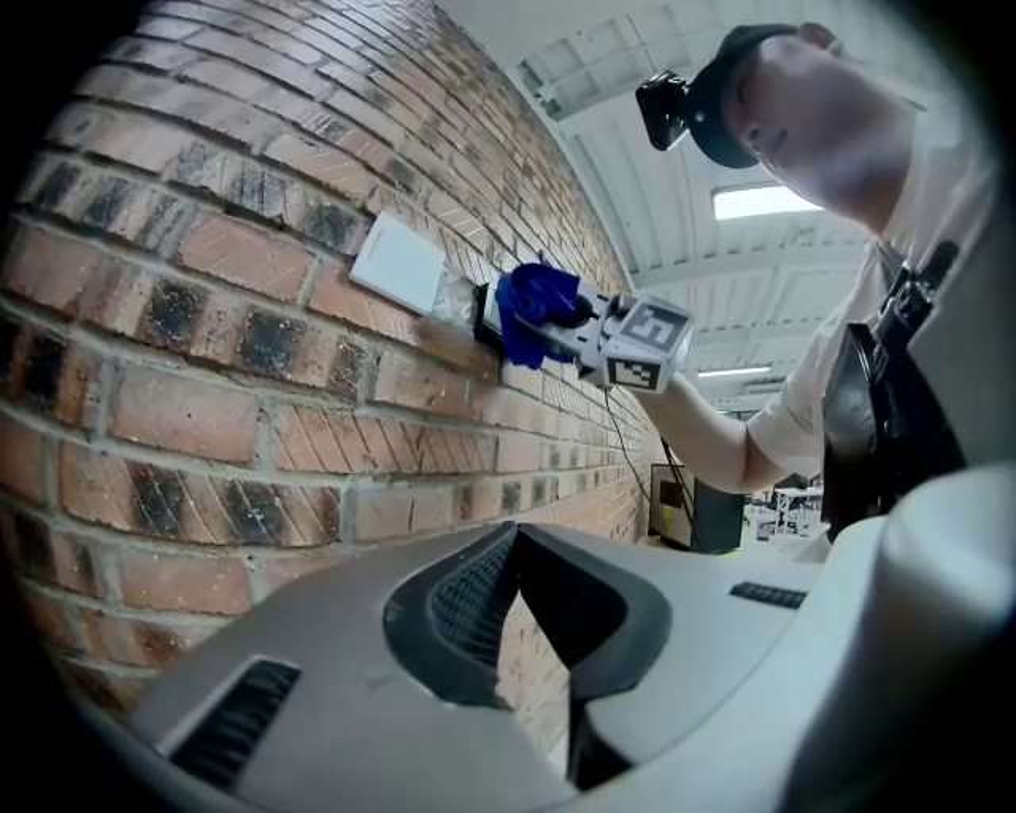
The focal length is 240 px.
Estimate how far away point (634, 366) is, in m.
0.211
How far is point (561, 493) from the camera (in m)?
0.474
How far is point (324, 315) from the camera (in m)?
0.160
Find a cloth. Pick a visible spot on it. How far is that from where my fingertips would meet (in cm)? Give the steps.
Where the fingertips would meet: at (527, 515), depth: about 11.0 cm
Cloth: at (537, 292), depth: about 23.9 cm
Forward = object depth - fingertip depth = 23.9 - 11.0 = 12.9 cm
Right of the fingertips: about 2.0 cm
Down from the fingertips: about -17.2 cm
Total distance = sqrt(forward^2 + right^2 + down^2) = sqrt(12.9^2 + 2.0^2 + (-17.2)^2) = 21.6 cm
